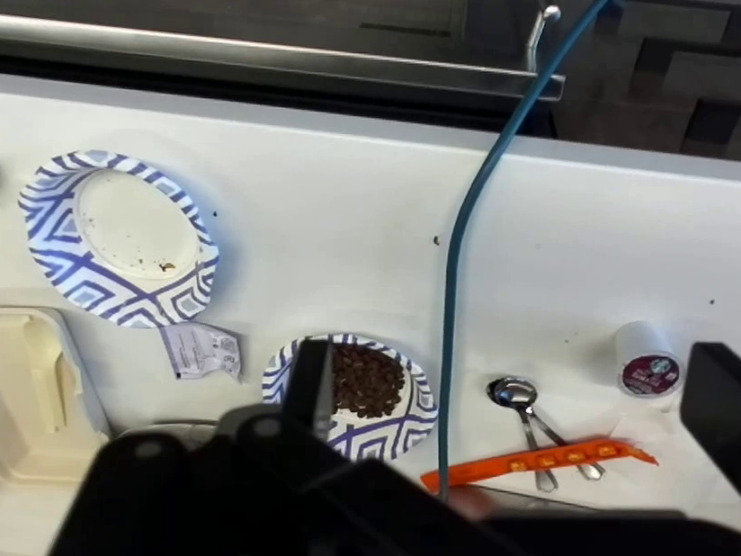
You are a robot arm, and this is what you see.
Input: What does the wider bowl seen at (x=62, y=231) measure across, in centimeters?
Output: about 14.9 centimeters
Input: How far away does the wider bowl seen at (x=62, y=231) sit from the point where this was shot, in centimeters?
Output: about 51.8 centimeters
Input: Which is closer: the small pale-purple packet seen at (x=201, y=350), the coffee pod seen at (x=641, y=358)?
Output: the coffee pod
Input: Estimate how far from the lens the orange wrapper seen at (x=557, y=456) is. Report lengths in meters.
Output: about 0.592 meters
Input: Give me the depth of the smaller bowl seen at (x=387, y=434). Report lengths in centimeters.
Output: about 59.2 centimeters
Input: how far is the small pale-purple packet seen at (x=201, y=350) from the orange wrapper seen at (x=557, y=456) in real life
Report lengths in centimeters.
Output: about 33.2 centimeters
